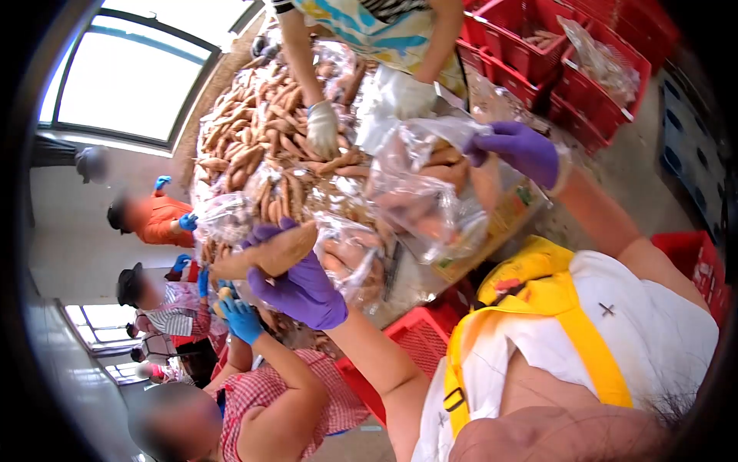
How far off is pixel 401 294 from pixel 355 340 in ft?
1.298

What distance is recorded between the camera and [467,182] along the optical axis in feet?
1.596

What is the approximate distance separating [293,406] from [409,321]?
410 millimetres

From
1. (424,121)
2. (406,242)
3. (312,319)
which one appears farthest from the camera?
(406,242)

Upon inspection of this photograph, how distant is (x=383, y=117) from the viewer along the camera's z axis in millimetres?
716

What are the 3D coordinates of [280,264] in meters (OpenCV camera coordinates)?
(-0.112, 0.036, 0.243)

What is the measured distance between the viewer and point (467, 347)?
24.4cm

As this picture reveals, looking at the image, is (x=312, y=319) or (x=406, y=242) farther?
(x=406, y=242)

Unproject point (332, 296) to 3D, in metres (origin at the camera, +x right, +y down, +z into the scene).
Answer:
(-0.060, 0.079, 0.276)

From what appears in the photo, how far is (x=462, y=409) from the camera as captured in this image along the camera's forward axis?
0.178 meters

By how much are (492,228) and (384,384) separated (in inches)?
16.60

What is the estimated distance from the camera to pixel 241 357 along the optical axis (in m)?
0.639

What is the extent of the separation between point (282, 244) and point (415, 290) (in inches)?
20.00

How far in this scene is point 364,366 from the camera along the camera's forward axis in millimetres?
317

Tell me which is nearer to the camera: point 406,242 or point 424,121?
point 424,121

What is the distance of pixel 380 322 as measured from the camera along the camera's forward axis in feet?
2.376

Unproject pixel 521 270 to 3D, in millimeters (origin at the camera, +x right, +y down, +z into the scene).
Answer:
(254, 72, 372)

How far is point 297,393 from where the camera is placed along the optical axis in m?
0.477

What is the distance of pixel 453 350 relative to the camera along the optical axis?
0.816 feet

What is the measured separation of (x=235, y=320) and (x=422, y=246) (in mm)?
544

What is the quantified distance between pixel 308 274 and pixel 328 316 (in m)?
0.057

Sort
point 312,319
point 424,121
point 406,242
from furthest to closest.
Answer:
point 406,242, point 424,121, point 312,319
